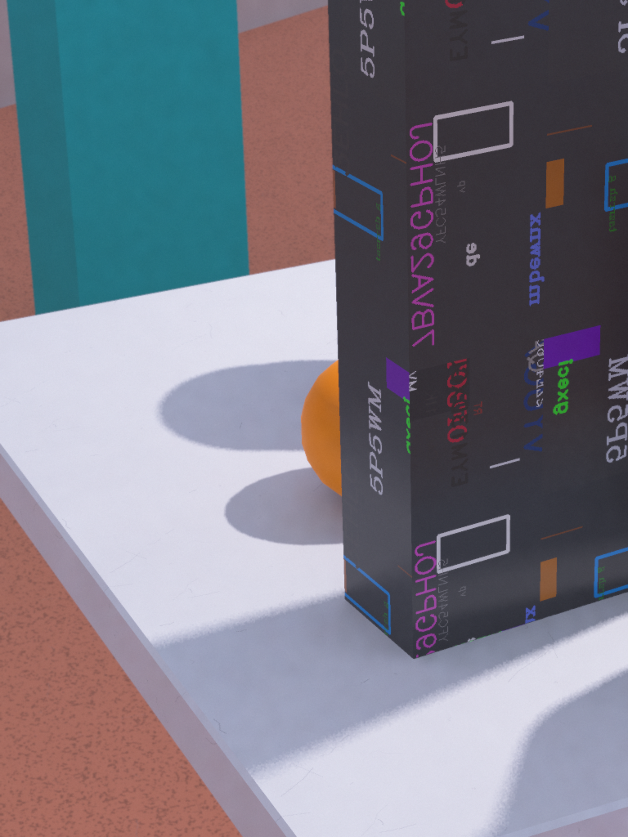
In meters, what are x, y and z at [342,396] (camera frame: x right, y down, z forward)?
(0.010, -0.008, 0.797)

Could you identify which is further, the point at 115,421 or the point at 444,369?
the point at 115,421

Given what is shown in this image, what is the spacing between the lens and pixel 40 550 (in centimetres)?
93.6

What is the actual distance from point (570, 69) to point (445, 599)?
197mm

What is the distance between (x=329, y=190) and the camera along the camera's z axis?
4.160m

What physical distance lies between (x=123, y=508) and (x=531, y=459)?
205 millimetres

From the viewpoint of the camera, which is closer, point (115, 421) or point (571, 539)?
point (571, 539)

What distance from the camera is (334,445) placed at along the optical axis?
878mm

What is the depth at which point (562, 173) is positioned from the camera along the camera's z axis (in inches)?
29.38

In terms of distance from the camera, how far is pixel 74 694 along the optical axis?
2537 millimetres

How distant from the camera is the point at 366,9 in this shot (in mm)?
714

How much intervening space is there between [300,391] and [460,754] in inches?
12.25

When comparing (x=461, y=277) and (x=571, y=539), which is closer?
(x=461, y=277)

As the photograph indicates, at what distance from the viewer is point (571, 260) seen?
2.500 ft

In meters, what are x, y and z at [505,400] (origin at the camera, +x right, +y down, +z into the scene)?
(0.068, -0.006, 0.771)

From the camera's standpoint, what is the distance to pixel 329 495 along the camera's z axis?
918 millimetres

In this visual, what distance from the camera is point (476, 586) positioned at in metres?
0.796

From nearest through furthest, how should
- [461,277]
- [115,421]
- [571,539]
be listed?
1. [461,277]
2. [571,539]
3. [115,421]

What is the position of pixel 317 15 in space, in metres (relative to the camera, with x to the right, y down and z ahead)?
(0.009, -1.004, 5.386)

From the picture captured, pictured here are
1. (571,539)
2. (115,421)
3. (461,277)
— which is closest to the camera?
(461,277)

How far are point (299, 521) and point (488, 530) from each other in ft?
0.421

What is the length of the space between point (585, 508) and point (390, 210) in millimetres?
149

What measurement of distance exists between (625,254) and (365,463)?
12.0 cm
